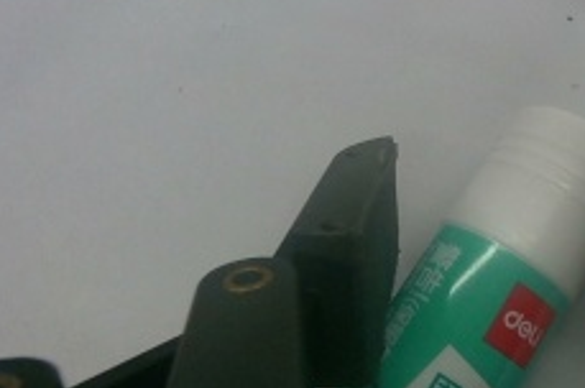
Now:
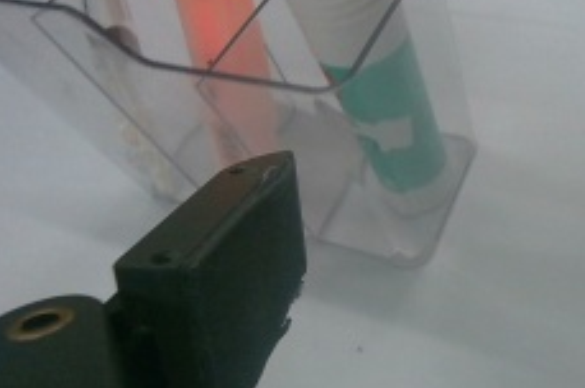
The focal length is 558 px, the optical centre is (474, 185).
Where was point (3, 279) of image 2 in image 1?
out of view
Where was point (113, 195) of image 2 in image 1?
out of view
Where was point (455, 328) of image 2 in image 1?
out of view
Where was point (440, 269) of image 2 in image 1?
out of view
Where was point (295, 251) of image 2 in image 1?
on the gripper
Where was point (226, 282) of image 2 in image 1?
on the gripper
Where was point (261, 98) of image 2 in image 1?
out of view
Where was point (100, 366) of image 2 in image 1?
on the gripper
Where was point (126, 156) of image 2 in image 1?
out of view
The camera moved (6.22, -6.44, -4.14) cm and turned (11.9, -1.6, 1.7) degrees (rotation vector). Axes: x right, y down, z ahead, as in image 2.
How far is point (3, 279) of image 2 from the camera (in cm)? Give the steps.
Match in image 1: out of view, so can't triangulate
Depth by eye ≈ 21.2 cm
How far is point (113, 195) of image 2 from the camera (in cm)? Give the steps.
Match in image 1: out of view, so can't triangulate
Depth by eye ≈ 23.0 cm
